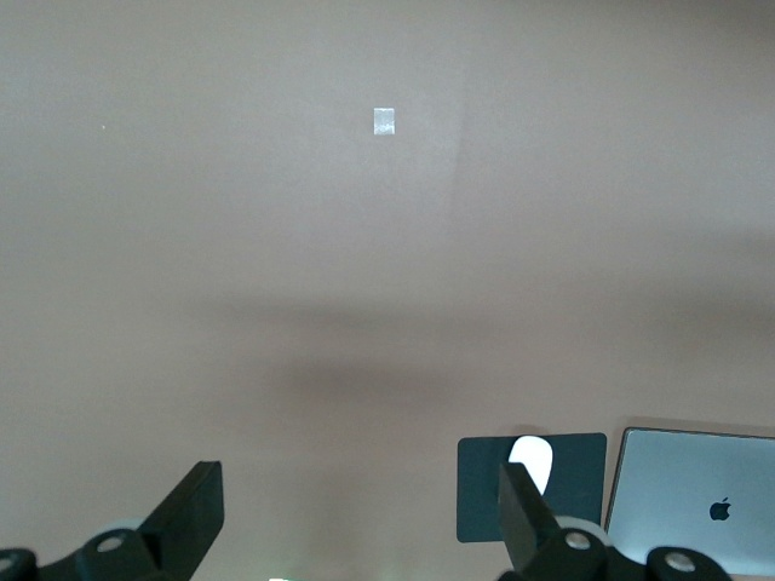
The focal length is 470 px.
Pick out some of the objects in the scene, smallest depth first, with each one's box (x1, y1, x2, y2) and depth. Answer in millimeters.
1. small white square sticker: [374, 108, 395, 136]; 550 mm
2. white computer mouse: [509, 436, 553, 495]; 630 mm
3. dark mouse pad: [457, 433, 607, 542]; 650 mm
4. silver laptop: [607, 428, 775, 576]; 656 mm

